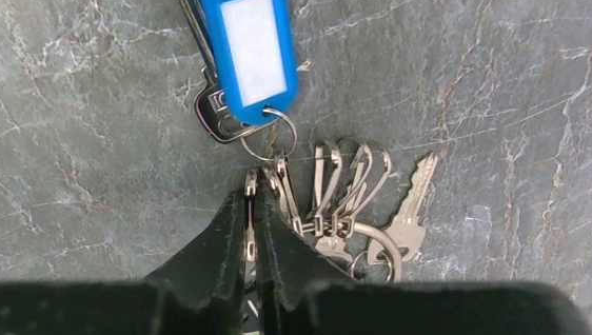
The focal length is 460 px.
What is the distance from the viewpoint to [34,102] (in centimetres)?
11.3

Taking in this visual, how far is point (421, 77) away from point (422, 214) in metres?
0.061

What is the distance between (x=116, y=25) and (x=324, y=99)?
0.209 feet

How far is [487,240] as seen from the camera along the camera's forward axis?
0.206 metres

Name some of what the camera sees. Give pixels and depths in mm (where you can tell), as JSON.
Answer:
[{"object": "keyring", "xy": [341, 209]}, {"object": "blue-tagged key", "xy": [253, 41], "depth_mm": 117}]

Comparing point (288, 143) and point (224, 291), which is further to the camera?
point (288, 143)

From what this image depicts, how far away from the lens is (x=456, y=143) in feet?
0.551

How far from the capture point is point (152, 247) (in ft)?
0.502

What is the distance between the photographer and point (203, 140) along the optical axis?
136 mm

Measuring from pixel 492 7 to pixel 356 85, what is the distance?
46mm

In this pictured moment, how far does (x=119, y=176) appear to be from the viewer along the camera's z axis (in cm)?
13.3

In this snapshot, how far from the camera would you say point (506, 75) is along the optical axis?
0.157 meters

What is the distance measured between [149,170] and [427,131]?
0.094 m

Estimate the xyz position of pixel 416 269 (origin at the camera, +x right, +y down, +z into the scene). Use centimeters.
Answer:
(5.1, 4.4, 20.4)

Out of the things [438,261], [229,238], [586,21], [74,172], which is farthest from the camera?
[438,261]

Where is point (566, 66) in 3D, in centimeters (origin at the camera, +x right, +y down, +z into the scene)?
(9.2, -3.5, 16.2)

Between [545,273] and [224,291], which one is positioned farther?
[545,273]

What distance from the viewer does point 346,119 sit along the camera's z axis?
0.147 m
